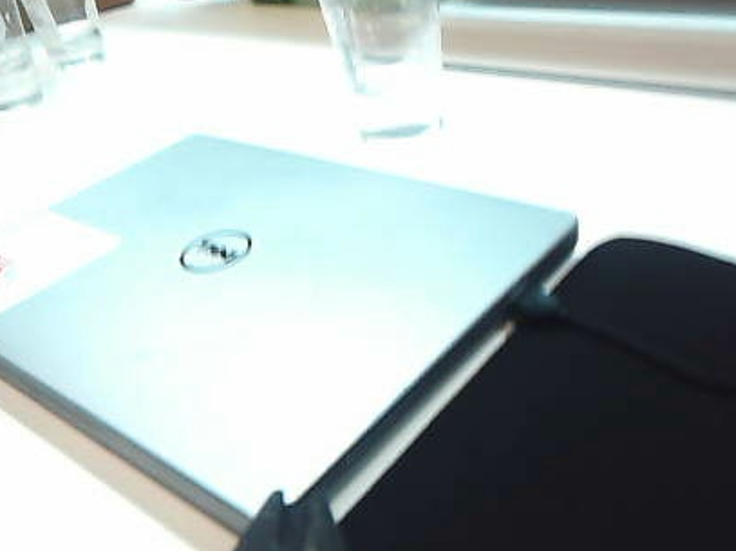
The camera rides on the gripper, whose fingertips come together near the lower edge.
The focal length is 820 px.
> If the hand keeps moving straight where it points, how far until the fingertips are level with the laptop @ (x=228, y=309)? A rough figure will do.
~248 mm.
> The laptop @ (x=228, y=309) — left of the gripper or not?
Yes.
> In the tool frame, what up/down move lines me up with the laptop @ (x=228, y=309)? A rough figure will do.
Down 167 mm.
